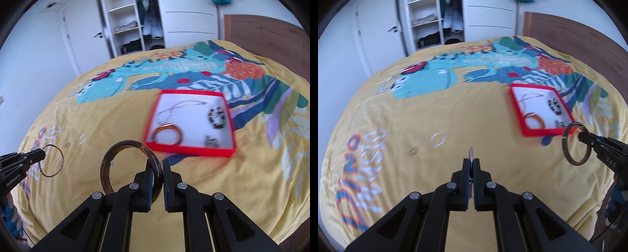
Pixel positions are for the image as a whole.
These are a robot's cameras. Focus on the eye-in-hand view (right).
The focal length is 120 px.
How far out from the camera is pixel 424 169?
25.7 centimetres

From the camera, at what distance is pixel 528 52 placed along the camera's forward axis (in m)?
0.68

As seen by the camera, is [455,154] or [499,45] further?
[499,45]

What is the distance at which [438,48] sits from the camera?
886 mm

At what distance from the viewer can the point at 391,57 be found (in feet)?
4.43

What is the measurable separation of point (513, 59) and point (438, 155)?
738 mm

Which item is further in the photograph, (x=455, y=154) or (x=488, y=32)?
(x=488, y=32)

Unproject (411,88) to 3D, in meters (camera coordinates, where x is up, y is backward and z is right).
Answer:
(0.190, -0.471, -0.275)

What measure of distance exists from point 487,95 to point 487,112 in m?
0.09

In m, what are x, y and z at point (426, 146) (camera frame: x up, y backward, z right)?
(-0.042, -0.297, -0.120)

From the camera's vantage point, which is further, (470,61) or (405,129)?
(470,61)

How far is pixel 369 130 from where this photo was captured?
0.33m

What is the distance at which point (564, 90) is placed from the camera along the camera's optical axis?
1.407ft

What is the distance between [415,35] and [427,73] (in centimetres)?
119.9

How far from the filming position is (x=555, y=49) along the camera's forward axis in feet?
2.44

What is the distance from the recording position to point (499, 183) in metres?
0.23

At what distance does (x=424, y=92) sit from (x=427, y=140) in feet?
0.78
